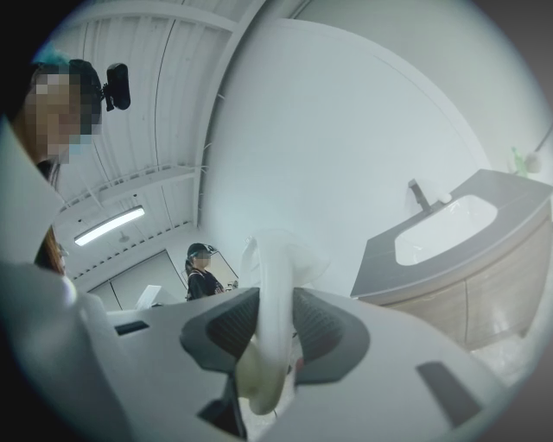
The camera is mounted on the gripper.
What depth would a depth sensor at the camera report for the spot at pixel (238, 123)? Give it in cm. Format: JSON {"value_cm": 105.8}
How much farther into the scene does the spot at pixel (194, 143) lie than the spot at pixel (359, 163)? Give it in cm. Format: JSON {"value_cm": 85.6}
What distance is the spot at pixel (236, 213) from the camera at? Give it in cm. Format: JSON {"value_cm": 163.6}
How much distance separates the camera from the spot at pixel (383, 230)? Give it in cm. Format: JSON {"value_cm": 64.0}
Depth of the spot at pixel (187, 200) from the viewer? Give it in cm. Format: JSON {"value_cm": 228.7}
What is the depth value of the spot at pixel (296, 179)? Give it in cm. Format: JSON {"value_cm": 90.8}
